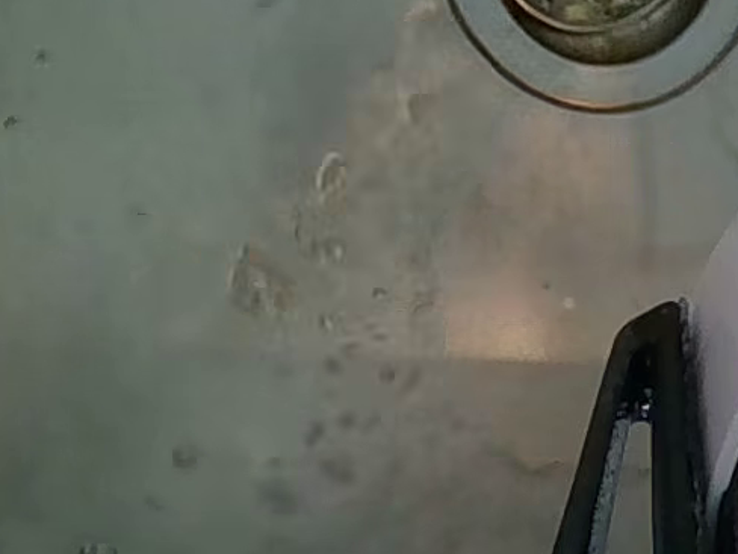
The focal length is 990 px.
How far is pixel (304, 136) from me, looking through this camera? 33.8 cm
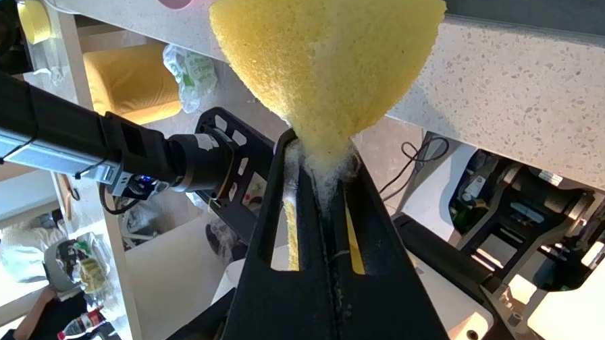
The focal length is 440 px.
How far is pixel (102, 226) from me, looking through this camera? 141.6 cm
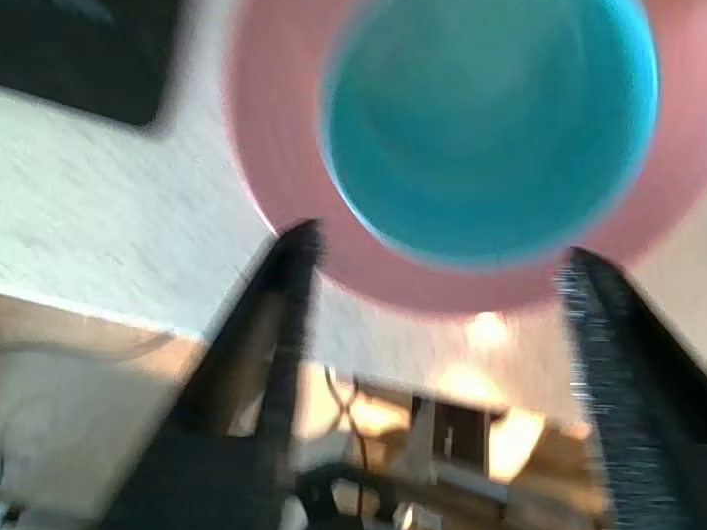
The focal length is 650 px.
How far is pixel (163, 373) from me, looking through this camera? 137.3 cm
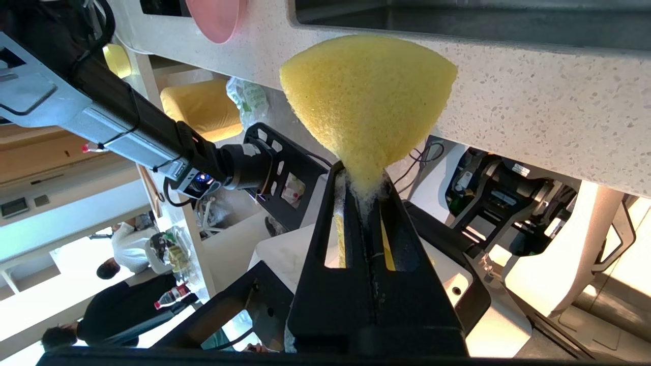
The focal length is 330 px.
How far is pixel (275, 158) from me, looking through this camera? 63.6 cm
